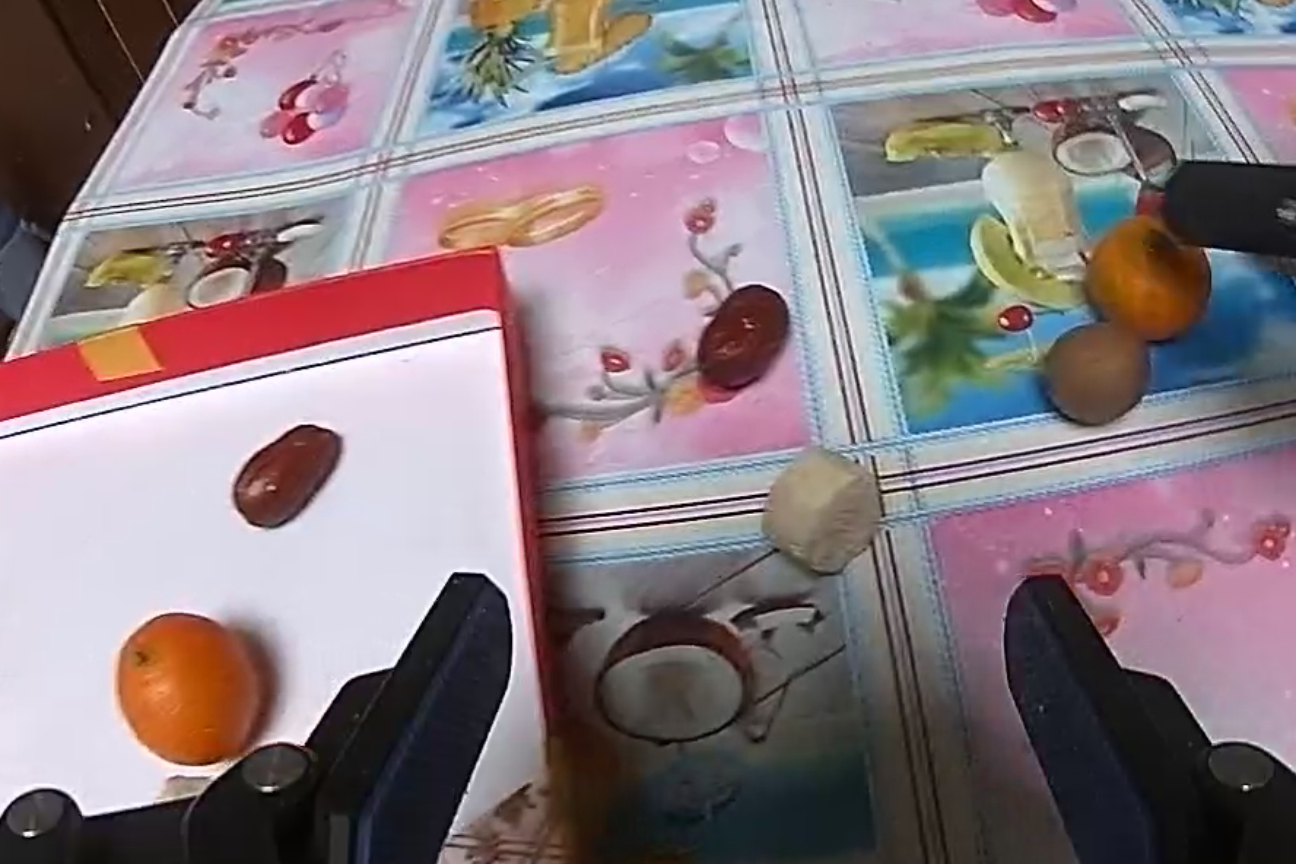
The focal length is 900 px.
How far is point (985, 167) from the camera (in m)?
0.263
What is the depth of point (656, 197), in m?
0.269
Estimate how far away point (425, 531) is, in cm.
19.9
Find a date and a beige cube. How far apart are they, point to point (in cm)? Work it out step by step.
Date: pixel (288, 477), depth: about 19.7 cm
Beige cube: pixel (823, 511), depth: about 17.6 cm
Offset across the image: about 12.7 cm
Depth offset = 19.7 - 17.6 = 2.1 cm
Distance = sqrt(offset across the image^2 + depth offset^2) = sqrt(12.7^2 + 2.1^2) = 12.9 cm
